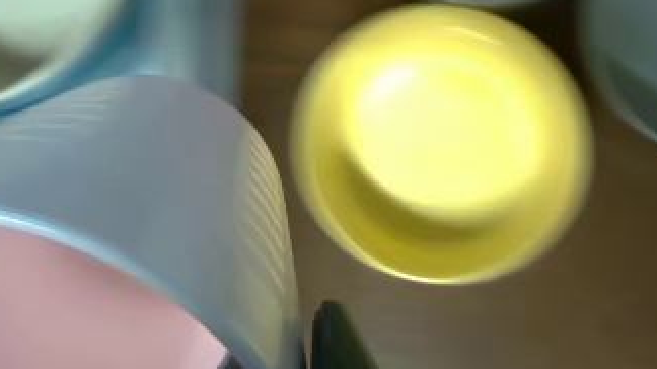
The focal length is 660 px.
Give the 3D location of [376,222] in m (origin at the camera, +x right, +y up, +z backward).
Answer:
(0.022, -0.017, -0.312)

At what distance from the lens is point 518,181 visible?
318 mm

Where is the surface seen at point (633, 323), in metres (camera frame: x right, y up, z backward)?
(0.136, -0.061, -0.308)

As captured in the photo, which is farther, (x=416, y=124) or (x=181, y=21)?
(x=416, y=124)

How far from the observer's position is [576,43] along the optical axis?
32.0 centimetres

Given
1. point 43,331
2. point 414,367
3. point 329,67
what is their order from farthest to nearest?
point 414,367, point 329,67, point 43,331

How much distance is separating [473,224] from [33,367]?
0.741 feet

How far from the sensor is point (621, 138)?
0.314 m

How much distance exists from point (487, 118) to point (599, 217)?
68 mm

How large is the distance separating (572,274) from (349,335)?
0.841 feet

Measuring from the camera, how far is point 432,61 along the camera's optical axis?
1.037 ft

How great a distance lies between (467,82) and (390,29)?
0.178ft

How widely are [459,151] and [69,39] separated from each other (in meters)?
0.206

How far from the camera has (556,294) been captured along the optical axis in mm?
315

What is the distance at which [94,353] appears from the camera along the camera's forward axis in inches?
5.83

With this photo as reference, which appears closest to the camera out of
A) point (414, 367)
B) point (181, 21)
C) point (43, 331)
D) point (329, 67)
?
point (43, 331)

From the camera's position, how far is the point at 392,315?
0.325 meters

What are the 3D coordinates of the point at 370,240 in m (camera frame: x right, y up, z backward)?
(0.018, -0.024, -0.300)

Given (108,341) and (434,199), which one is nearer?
(108,341)

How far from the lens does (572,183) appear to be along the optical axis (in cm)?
29.6

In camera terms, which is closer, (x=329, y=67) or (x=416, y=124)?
(x=329, y=67)

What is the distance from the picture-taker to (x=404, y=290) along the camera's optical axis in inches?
12.77

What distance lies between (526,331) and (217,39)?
0.691 ft
